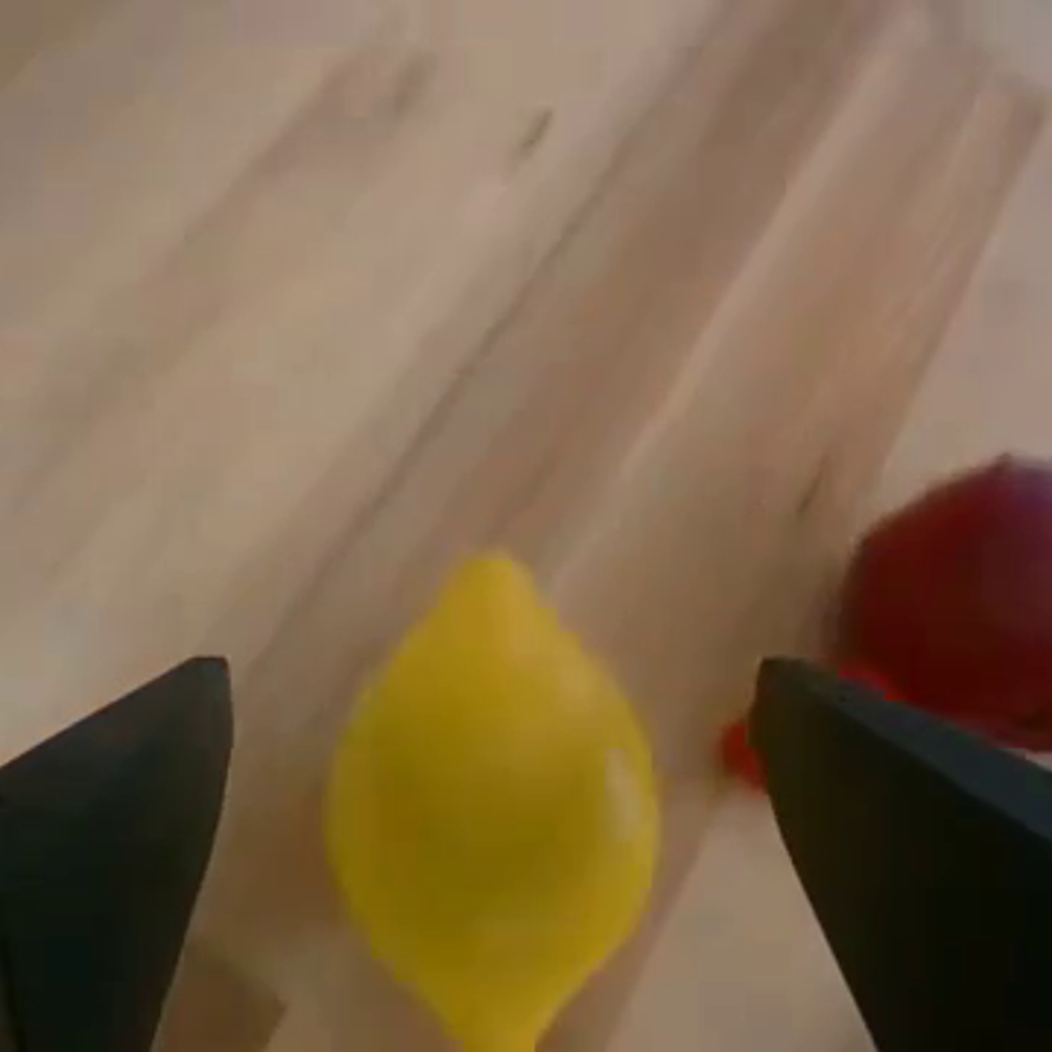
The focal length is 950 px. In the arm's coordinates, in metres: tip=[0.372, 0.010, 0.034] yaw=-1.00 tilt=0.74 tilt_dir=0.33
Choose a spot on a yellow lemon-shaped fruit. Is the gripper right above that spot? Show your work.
Yellow lemon-shaped fruit: pixel (489, 805)
Going straight down, the gripper lands at: (496, 709)
Offset right in the picture ≈ -0.002 m
Offset up in the picture ≈ -0.012 m
Picture right, in the arm's axes = (cos(yaw), sin(yaw)) = (cos(-1.00), sin(-1.00)) = (0.540, -0.841)
Picture up, in the arm's axes = (-sin(yaw), cos(yaw)) = (0.841, 0.540)
Move = offset right × picture right + offset up × picture up = -0.002 × (0.540, -0.841) + (-0.012) × (0.841, 0.540) = (-0.011, -0.005) m
New position = tip + move = (0.372, 0.010) + (-0.011, -0.005) = (0.361, 0.005) m
Distance to move = √((-0.011)² + (-0.005)²) = 0.012 m
Lined up (within 0.02 m)? 0.012 < 0.02, so yes
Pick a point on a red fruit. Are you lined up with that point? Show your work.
Red fruit: pixel (1018, 597)
Going straight down, the gripper lands at: (496, 709)
Offset right in the picture ≈ 0.078 m
Offset up in the picture ≈ 0.019 m
Picture right, in the arm's axes = (cos(yaw), sin(yaw)) = (cos(-1.00), sin(-1.00)) = (0.540, -0.841)
Picture up, in the arm's axes = (-sin(yaw), cos(yaw)) = (0.841, 0.540)
Move = offset right × picture right + offset up × picture up = 0.078 × (0.540, -0.841) + 0.019 × (0.841, 0.540) = (0.058, -0.055) m
New position = tip + move = (0.372, 0.010) + (0.058, -0.055) = (0.430, -0.045) m
Distance to move = √(0.058² + (-0.055)²) = 0.080 m
Lined up (within 0.02 m)? 0.080 ≥ 0.02, so no
